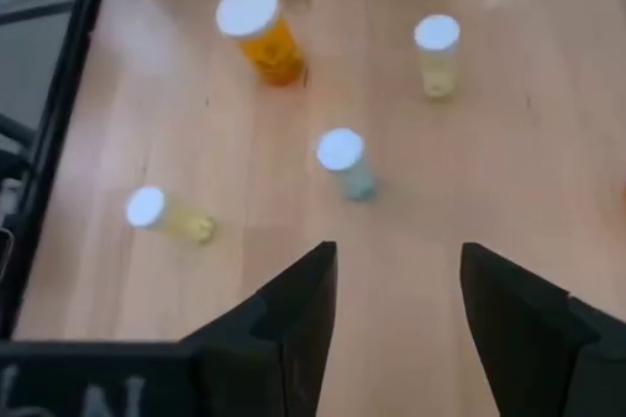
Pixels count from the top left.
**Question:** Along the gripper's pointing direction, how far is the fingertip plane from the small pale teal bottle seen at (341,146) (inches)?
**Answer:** 4.9 in

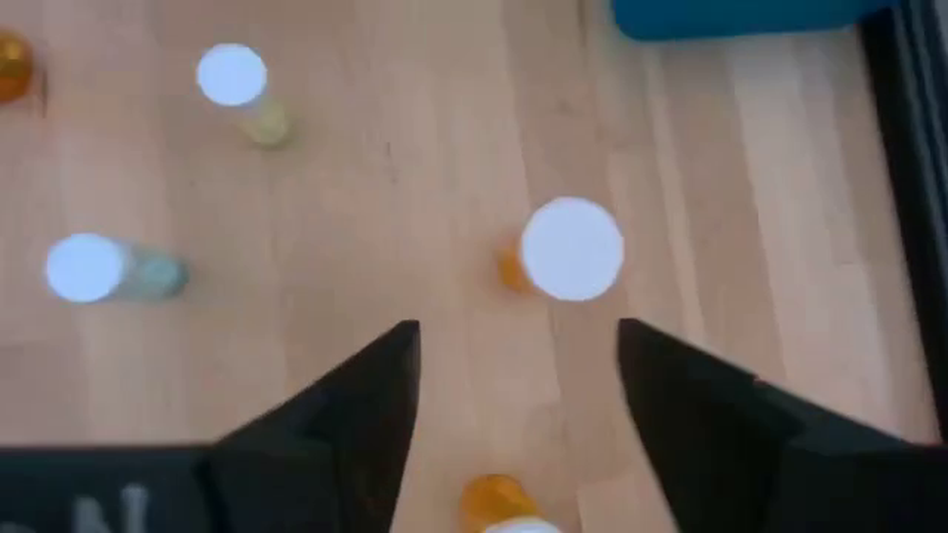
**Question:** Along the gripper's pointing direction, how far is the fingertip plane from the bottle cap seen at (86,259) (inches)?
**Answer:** 2.8 in

